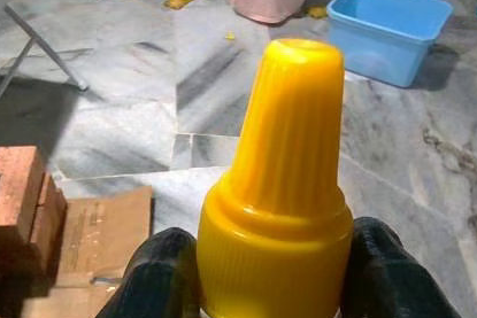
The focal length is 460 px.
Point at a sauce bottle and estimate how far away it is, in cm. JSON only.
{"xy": [275, 219], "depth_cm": 6.9}
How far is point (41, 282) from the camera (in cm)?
93.1
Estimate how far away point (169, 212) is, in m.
1.053
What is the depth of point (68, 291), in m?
0.922
